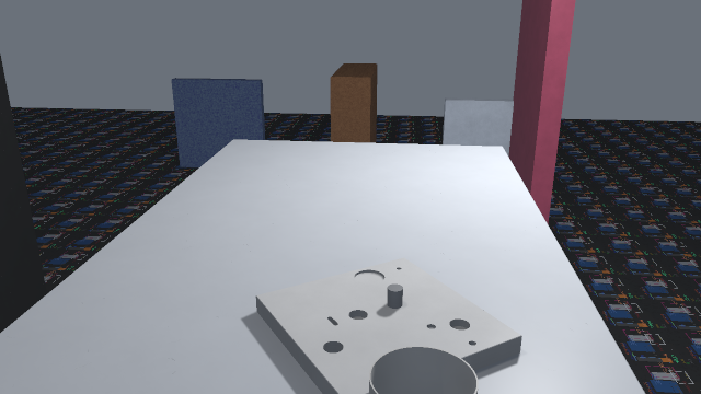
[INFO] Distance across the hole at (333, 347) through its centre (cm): 2 cm
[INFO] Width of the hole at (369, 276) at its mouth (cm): 4 cm
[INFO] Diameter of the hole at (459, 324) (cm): 2 cm
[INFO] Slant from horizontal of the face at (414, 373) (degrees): 88 deg
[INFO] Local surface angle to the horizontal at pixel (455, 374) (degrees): 89 deg
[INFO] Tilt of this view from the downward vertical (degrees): 71 deg
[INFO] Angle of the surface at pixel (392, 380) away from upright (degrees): 2 deg
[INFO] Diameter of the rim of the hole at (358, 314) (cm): 2 cm
